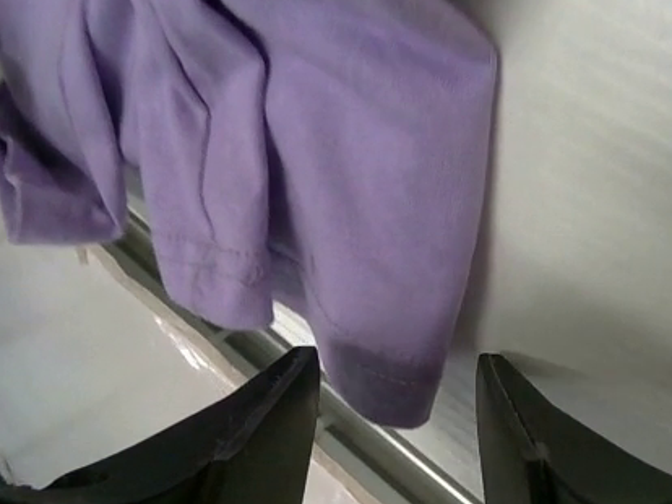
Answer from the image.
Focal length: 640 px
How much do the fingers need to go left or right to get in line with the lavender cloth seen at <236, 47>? left: 35mm
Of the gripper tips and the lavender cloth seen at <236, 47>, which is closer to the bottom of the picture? the gripper tips
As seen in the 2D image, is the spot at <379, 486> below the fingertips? yes
